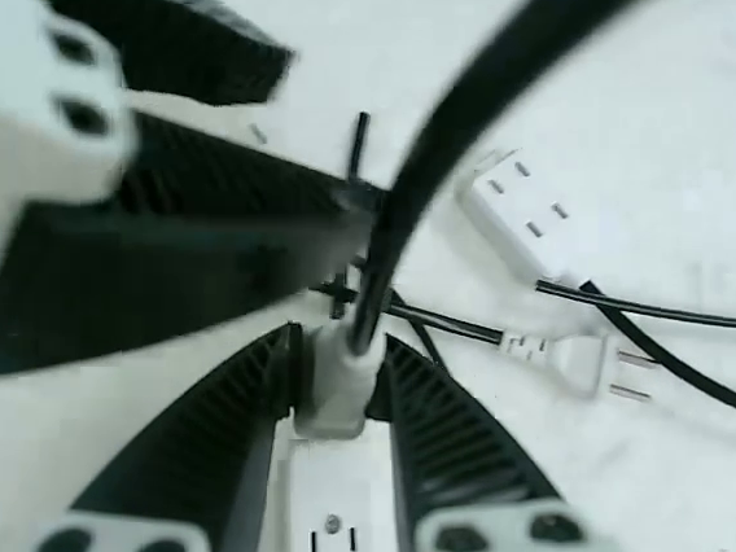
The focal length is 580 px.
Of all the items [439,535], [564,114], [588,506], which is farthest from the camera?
[564,114]

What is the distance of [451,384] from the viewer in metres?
0.113

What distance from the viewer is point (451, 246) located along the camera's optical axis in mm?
234

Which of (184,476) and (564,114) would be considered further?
(564,114)

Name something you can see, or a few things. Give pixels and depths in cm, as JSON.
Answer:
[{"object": "white outlet block", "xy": [331, 533], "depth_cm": 17.8}, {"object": "white two-prong plug", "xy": [327, 382], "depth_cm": 12.2}, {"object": "loose white plug", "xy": [577, 358], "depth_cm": 21.5}]

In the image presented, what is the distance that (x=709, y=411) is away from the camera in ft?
0.682

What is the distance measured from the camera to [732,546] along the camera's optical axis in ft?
0.628

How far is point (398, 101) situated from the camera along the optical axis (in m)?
0.262

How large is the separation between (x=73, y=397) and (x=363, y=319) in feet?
0.519

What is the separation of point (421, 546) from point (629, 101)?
0.240 m

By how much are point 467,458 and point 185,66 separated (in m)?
0.078

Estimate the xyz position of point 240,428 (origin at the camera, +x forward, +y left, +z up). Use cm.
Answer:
(9.9, 2.2, -2.6)

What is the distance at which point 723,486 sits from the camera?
0.198 meters

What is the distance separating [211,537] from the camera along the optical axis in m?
0.076

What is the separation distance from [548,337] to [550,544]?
0.153m

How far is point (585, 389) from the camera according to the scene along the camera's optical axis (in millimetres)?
211

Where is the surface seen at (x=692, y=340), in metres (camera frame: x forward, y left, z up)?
(0.217, -0.119, -0.024)

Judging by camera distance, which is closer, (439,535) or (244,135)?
(439,535)
